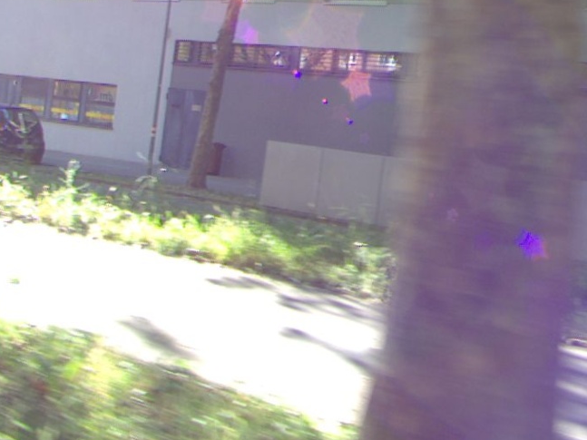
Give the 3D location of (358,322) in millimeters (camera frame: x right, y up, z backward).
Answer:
(493, -721, -6617)

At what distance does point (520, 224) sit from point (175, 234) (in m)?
7.21

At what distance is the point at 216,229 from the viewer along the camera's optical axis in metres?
9.03

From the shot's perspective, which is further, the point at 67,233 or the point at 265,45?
the point at 265,45

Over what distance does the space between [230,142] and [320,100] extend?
337 centimetres

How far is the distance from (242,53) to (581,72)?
25.1 m

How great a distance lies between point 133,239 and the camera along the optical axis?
9.41 metres

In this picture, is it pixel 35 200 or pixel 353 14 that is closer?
pixel 35 200

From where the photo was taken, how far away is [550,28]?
2096 mm

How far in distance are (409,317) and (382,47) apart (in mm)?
17194

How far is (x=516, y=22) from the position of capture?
6.95 feet

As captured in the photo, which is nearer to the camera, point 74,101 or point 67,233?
point 67,233

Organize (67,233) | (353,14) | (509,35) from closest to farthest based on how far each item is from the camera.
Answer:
(509,35)
(67,233)
(353,14)

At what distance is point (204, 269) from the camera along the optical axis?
825 centimetres

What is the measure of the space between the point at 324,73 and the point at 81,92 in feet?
26.8

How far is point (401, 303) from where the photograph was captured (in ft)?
24.5

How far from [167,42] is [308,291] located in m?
21.4

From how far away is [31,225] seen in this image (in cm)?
1011

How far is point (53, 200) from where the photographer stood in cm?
1045

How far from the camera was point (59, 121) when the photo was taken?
103 feet

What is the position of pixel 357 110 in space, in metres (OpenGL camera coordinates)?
(1.76, 2.83, -23.81)

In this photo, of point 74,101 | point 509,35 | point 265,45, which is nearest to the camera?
point 509,35

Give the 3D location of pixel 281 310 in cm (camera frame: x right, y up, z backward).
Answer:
(-7, -65, -679)
